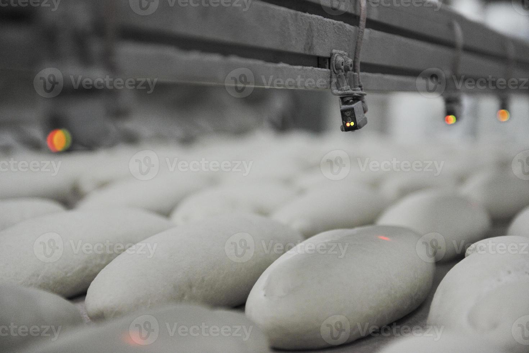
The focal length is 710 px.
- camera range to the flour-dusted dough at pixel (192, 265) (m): 0.657
